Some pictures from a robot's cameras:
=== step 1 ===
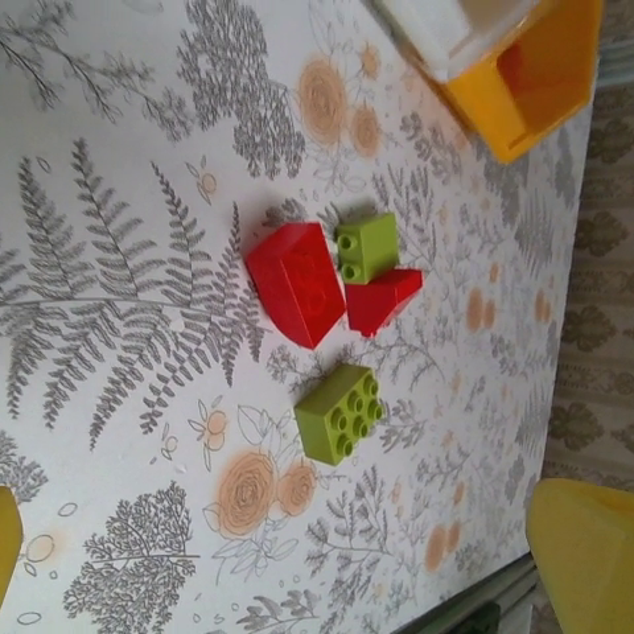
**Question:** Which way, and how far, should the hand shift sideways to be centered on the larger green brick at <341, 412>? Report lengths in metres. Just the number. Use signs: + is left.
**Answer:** -0.036

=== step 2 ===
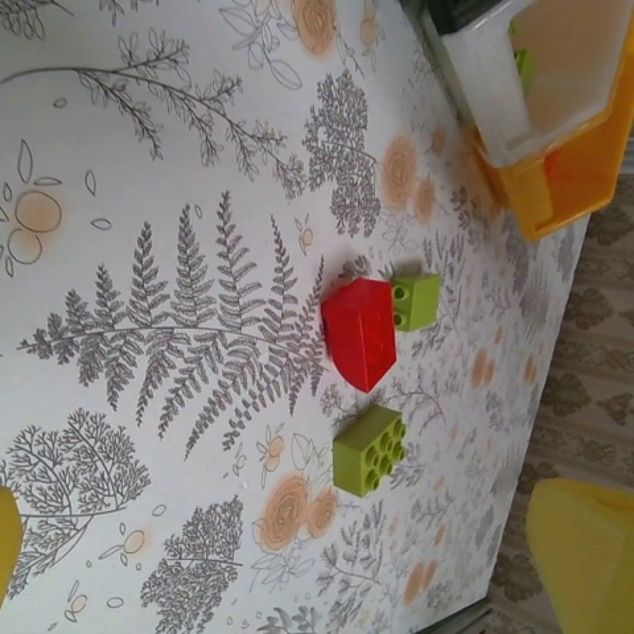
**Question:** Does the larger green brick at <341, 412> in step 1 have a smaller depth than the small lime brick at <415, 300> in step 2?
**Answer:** yes

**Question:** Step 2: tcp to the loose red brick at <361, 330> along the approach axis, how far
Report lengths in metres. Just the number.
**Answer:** 0.144

